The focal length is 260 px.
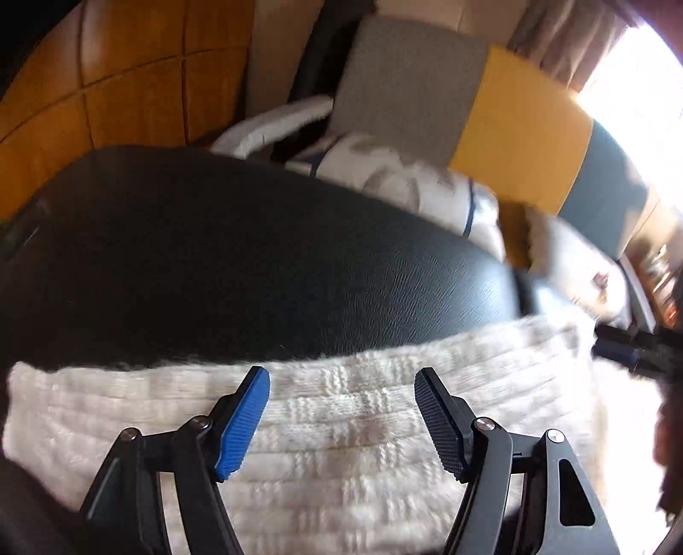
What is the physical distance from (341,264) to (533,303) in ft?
0.703

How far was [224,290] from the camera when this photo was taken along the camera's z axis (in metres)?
0.180

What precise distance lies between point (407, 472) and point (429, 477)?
0.014m

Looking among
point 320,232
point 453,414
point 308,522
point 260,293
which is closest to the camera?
point 453,414

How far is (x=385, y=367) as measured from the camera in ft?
0.541

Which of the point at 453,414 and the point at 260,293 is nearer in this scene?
the point at 453,414

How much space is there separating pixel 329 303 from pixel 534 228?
693 millimetres

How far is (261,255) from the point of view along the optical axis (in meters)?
0.205

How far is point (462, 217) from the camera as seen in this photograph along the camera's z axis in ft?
1.574

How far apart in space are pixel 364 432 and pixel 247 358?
0.273 feet

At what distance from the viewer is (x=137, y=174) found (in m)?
0.266

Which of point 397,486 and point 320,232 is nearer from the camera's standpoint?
point 397,486

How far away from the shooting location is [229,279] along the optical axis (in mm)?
187

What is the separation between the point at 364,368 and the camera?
0.163 meters

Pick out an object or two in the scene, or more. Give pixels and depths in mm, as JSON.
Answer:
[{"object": "black leather seat", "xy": [238, 264], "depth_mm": 196}, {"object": "cream knitted sweater", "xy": [341, 430], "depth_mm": 137}]

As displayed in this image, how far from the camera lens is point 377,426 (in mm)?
141

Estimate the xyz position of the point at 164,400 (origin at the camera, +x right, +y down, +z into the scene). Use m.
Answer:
(-0.108, 0.062, 0.126)

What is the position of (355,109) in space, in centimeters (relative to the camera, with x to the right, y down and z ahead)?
(4.2, -55.8, 62.5)
